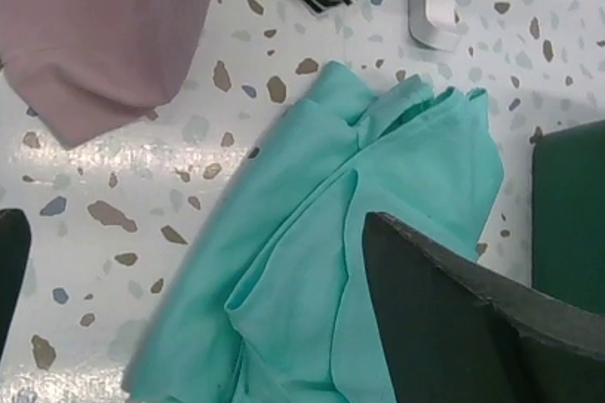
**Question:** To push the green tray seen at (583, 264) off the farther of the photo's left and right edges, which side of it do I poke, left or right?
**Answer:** Right.

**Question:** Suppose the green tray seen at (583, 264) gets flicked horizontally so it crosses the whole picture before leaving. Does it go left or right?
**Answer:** Left.

